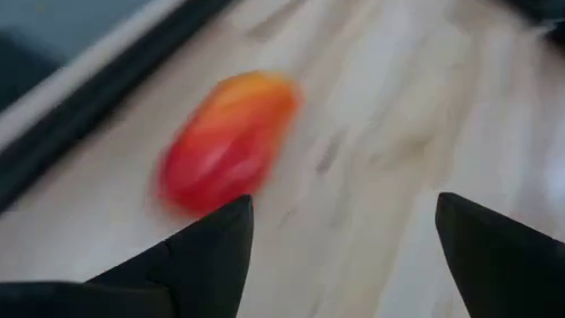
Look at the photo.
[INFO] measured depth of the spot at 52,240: 8.8 inches.
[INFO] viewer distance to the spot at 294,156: 11.4 inches.
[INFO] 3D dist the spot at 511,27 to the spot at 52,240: 21.1 inches.
